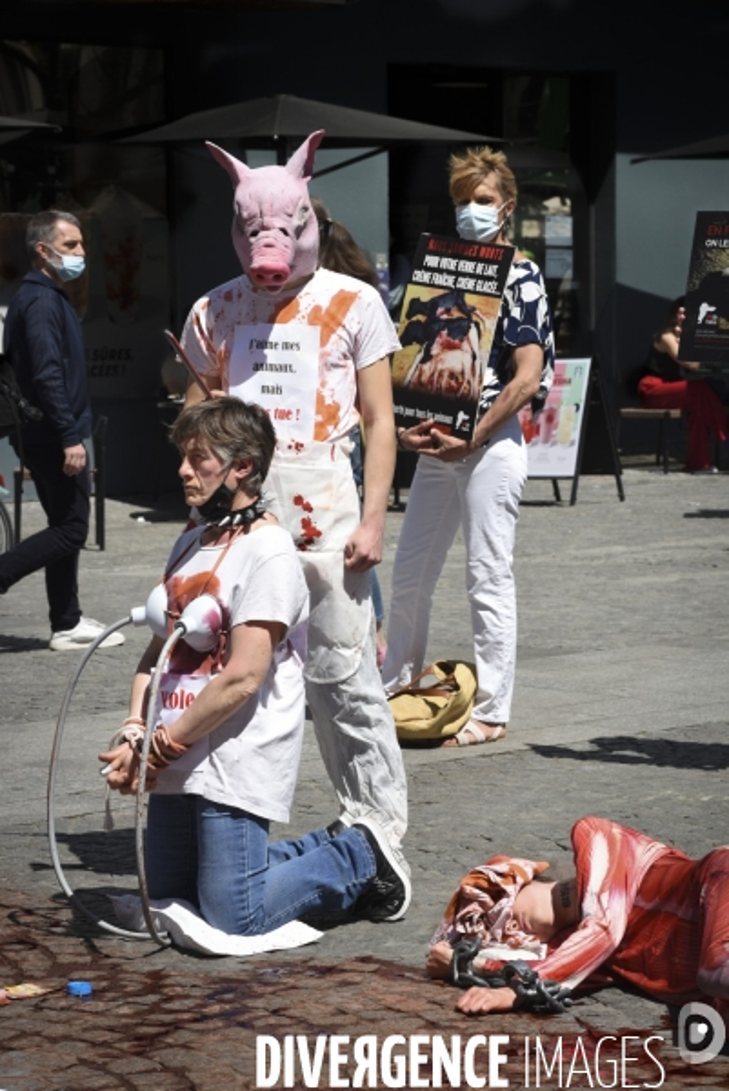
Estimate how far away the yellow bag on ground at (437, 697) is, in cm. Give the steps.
Endpoints: (388, 702), (474, 702)
Real size ≈ 31.2 cm
Apparent size = 474 - 388 = 86 px
Focal length ≈ 1990 px
Distance from the camera = focal length * real size / apparent size = 1990 * 31.2 / 86 = 722.0 cm
